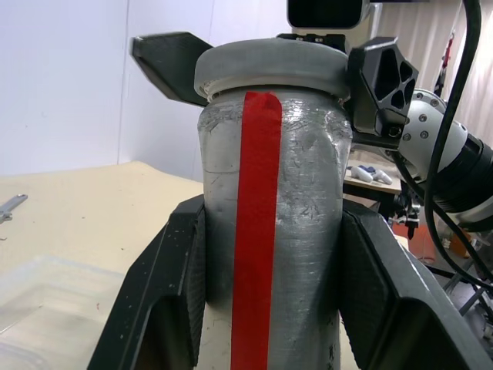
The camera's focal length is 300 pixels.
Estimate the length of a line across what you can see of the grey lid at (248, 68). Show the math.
Actual span ≈ 4.1 cm
Edge pixels: (195, 70), (345, 67)
Apparent span = √((345 − 195)² + (70 − 67)²) = 150 px
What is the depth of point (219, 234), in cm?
7.7
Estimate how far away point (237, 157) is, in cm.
7.4
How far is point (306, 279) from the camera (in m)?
0.07
